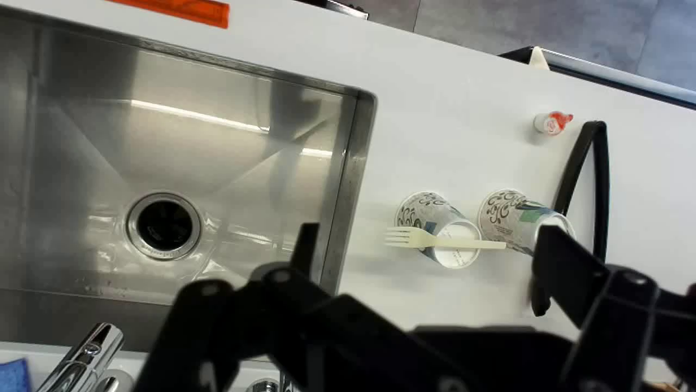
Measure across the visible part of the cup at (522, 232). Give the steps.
Actual size ≈ 6.9 cm
Edges: (516, 250), (535, 201)
Size in pixels = √((535 - 516)² + (250 - 201)²) = 53 px
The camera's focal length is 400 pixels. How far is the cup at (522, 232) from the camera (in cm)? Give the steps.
Distance from the camera = focal length · actual size / size in pixels = 400 · 6.9 / 53 = 52.1 cm
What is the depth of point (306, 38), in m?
0.500
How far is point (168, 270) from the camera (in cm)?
62.5
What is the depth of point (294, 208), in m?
0.601
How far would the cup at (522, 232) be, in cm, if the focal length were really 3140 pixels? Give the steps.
Distance from the camera = focal length · actual size / size in pixels = 3140 · 6.9 / 53 = 408.8 cm
